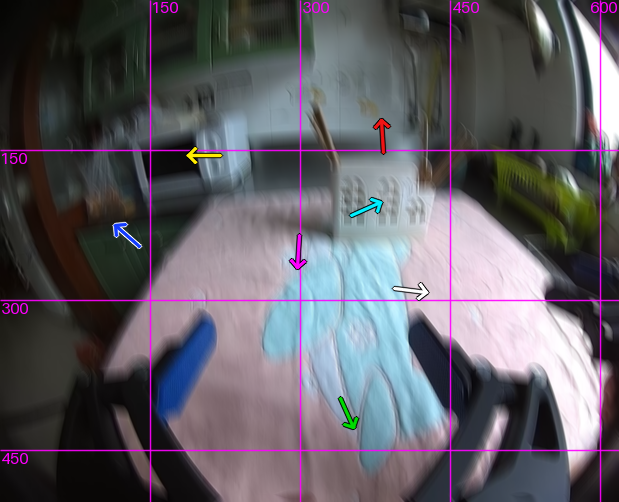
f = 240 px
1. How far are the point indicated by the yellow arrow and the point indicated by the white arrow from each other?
84.5cm
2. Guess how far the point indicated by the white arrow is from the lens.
31.8cm
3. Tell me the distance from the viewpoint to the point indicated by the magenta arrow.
38.2cm
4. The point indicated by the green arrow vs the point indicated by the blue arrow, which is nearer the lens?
The point indicated by the green arrow
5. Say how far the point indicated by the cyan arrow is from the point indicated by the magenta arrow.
17.9cm
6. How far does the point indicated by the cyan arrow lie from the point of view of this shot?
39.1cm
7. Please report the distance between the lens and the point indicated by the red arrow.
101.4cm
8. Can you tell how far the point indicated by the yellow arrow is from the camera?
73.4cm
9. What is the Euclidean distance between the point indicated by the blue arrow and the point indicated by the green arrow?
97.7cm
